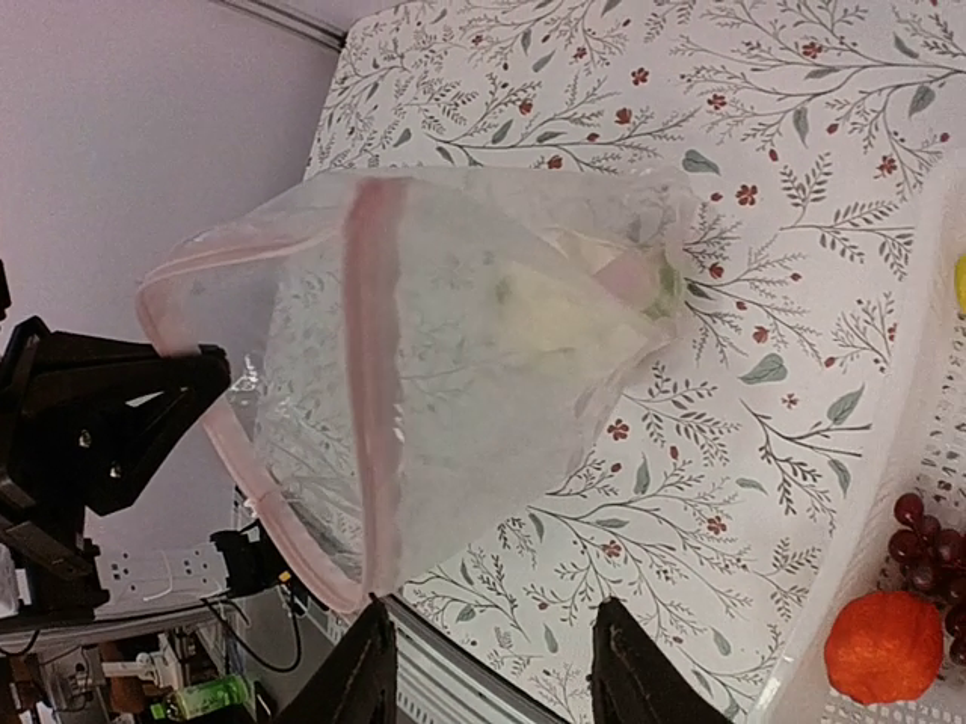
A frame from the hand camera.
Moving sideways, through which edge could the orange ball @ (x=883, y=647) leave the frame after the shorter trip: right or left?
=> Right.
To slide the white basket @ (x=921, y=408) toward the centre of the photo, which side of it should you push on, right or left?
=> Right.
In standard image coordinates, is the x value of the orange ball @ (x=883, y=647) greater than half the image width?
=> Yes.
